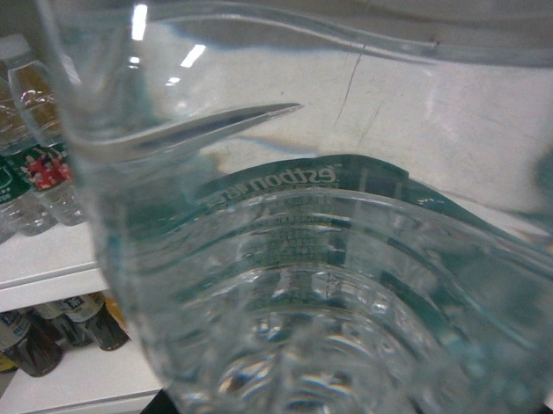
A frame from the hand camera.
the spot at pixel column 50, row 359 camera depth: 67.1 cm
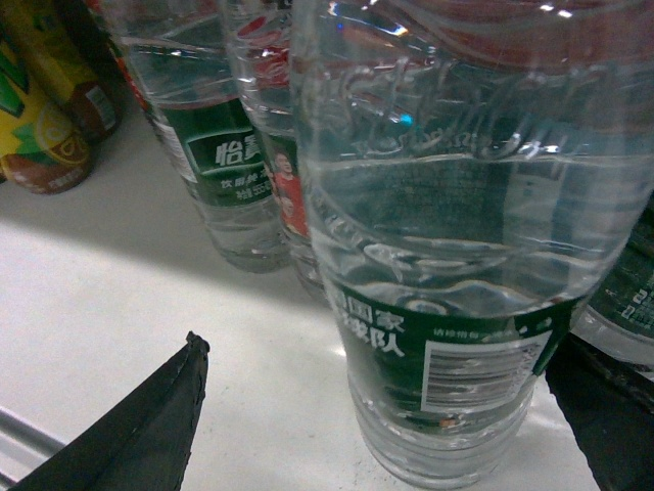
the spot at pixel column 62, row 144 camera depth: 31.5 cm
